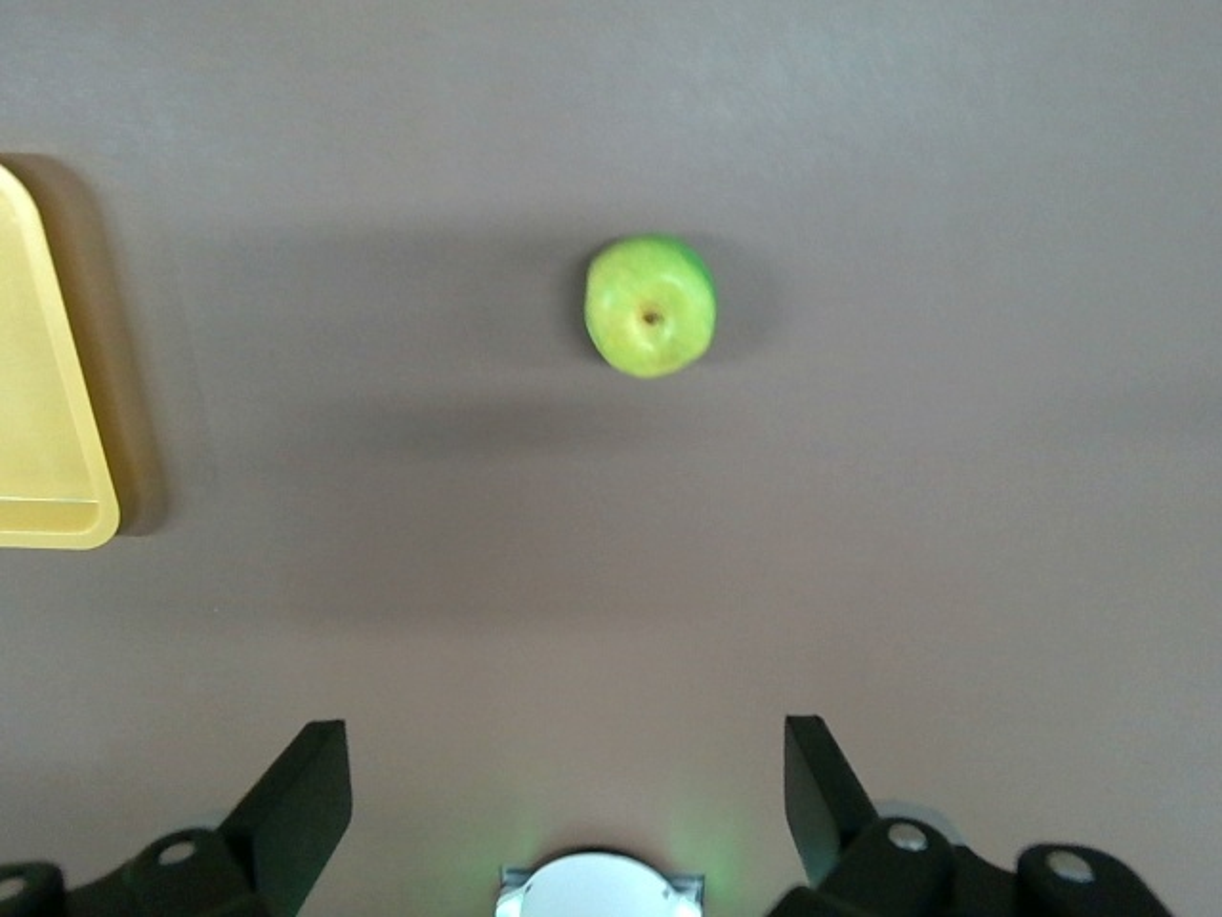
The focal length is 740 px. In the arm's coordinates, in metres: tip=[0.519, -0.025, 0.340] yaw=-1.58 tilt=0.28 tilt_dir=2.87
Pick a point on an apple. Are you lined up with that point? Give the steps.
Apple: at (652, 297)
Where the gripper would land: (631, 356)
Gap right in the picture ≈ 0.015 m
Gap up in the picture ≈ 0.050 m
Picture right, in the arm's axes = (cos(yaw), sin(yaw)) = (cos(-1.58), sin(-1.58)) = (-0.009, -1.000)
Picture up, in the arm's axes = (-sin(yaw), cos(yaw)) = (1.000, -0.009)
Move = gap right · picture right + gap up · picture up = 0.015 · (-0.009, -1.000) + 0.050 · (1.000, -0.009) = (0.050, -0.015) m
Target = tip + move = (0.519, -0.025) + (0.050, -0.015) = (0.569, -0.040) m
Distance to move = √(0.050² + (-0.015)²) = 0.052 m
Lined up (within 0.02 m)? 0.052 ≥ 0.02, so no
